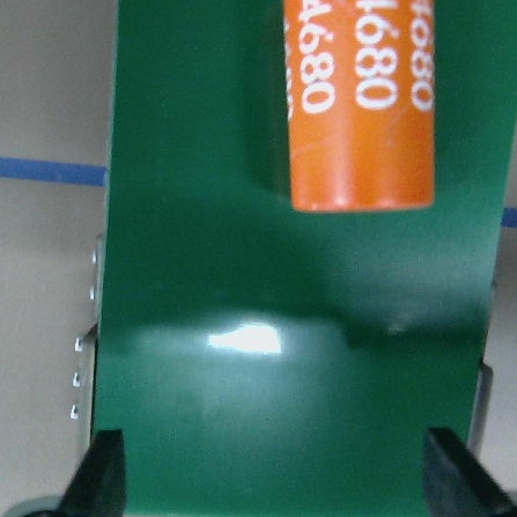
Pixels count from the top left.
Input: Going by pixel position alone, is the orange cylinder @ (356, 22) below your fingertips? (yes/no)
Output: no
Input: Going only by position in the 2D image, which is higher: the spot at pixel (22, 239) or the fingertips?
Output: the spot at pixel (22, 239)
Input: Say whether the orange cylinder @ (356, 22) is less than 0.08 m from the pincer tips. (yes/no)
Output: no
